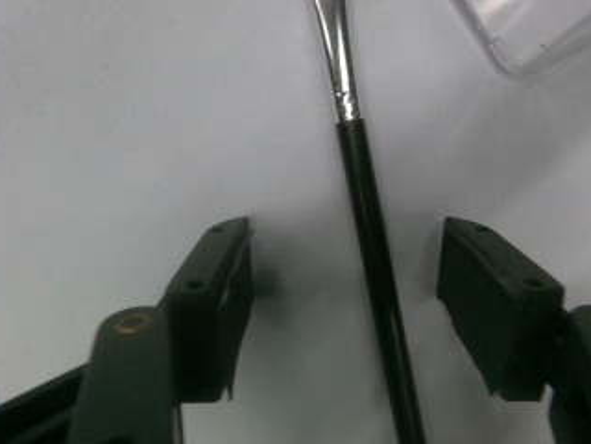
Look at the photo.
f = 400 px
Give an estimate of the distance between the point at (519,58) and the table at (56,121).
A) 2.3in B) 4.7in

B)

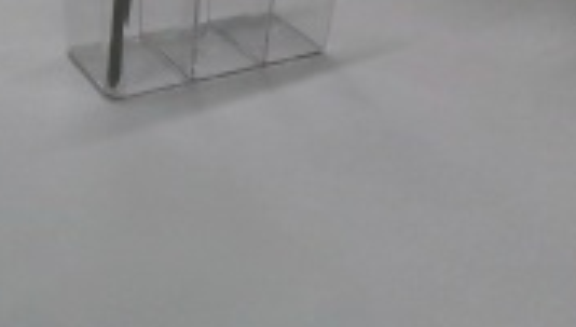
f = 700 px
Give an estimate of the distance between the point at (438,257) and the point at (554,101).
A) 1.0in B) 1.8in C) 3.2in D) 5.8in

D)

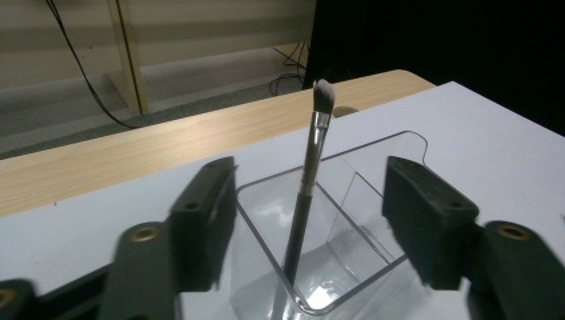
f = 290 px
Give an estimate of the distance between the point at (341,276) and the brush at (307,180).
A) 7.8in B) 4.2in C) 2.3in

B)

